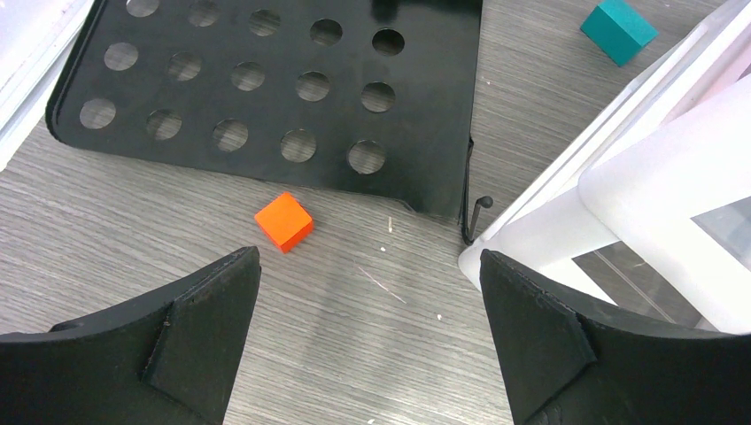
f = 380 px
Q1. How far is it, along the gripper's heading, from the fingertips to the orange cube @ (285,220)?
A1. The orange cube @ (285,220): 5.9 cm.

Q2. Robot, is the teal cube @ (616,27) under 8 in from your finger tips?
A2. No.

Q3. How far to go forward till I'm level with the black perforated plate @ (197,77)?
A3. 16.1 cm from the fingertips.

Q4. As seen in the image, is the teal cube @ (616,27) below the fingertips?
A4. No.

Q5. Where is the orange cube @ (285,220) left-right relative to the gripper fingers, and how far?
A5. Roughly 5.0 cm left for the orange cube @ (285,220).

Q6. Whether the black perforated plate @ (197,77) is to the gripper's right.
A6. No.

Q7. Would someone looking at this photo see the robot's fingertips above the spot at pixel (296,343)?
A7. Yes.

